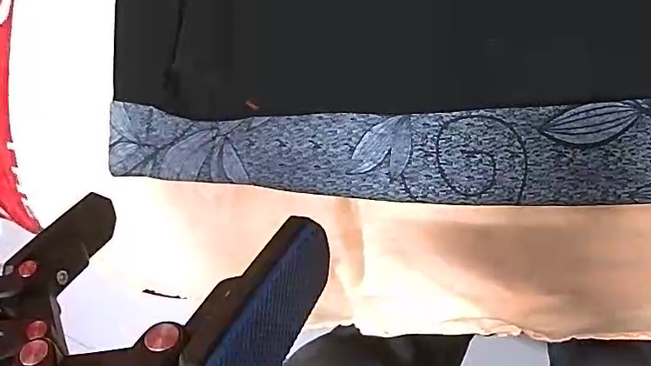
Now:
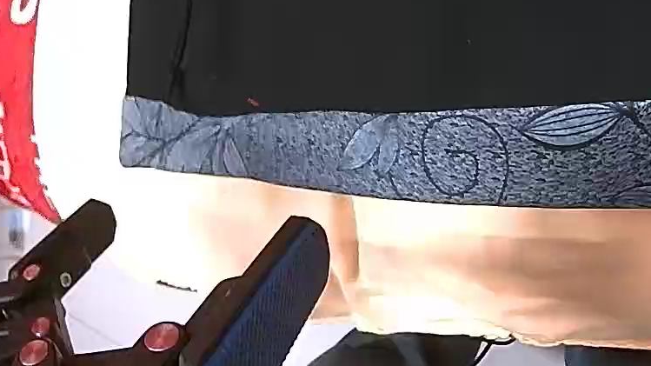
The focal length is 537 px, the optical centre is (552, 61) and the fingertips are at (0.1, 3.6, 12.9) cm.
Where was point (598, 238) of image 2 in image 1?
[615, 234]
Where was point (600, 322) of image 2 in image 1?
[614, 317]
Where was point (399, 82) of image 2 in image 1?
[407, 82]
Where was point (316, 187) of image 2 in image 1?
[322, 191]
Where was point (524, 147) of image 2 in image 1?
[543, 146]
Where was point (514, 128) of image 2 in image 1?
[533, 127]
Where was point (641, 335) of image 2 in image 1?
out of view
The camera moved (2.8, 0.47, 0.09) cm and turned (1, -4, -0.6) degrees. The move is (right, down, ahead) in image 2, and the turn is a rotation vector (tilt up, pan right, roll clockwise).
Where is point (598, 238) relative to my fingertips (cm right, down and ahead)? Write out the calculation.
Same point in image 1: (615, 234)
Lens distortion: small
Without the rotation = (615, 234) rotated by (-1, 4, 0.6) degrees = (652, 247)
Disparity in x = 652 - 598 = 54 px
Pixels from centre = 652 - 552 = 100 px
Depth = (focal length * move right - pixels from centre * move ahead) / disparity = (537 * 2.8 - 100 * 0.09) / 54 = (1503.6 - 9) / 54 = 1494.6 / 54 = 27.7 cm
Right of the camera ~ 2.5 cm
Down from the camera ~ 9.5 cm
Offset = (right, down, depth) - fingertips = (2.5, 9.5, 27.7) - (0.1, 3.6, 12.9) = (2.4, 5.9, 14.8) cm
Is that point where the fingertips would close? no
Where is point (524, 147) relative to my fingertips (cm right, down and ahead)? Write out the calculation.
Same point in image 1: (543, 146)
Lens distortion: small
Without the rotation = (543, 146) rotated by (-1, 4, 0.6) degrees = (580, 156)
Disparity in x = 580 - 524 = 56 px
Pixels from centre = 580 - 552 = 28 px
Depth = (focal length * move right - pixels from centre * move ahead) / disparity = (537 * 2.8 - 28 * 0.09) / 56 = (1503.6 - 2.52) / 56 = 1501.08 / 56 = 26.8 cm
Right of the camera = (x - centre x) * depth / focal length = (524 - 552) * 26.8 / 537 = -1.4 cm
Down from the camera = (y - centre y) * depth / focal length = (147 - 61) * 26.8 / 537 = 4.3 cm
Offset = (right, down, depth) - fingertips = (-1.4, 4.3, 26.8) - (0.1, 3.6, 12.9) = (-1.5, 0.7, 13.9) cm
Is that point where the fingertips would close? no
